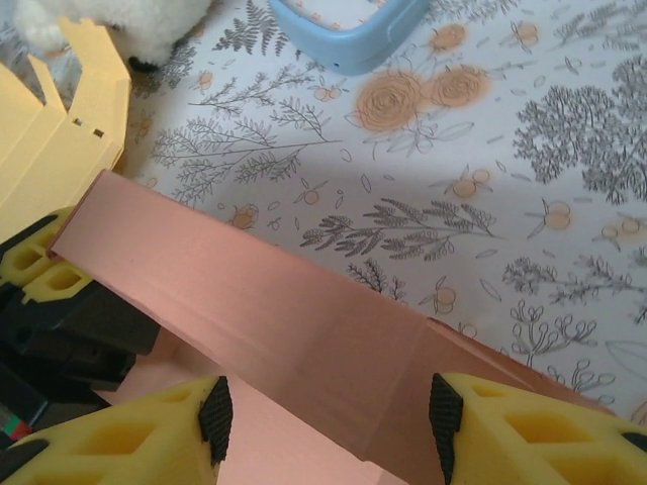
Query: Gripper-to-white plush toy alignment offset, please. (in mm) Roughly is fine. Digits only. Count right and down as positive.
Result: [-131, -95]
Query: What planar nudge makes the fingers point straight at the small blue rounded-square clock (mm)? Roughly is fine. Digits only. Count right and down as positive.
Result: [+13, -84]
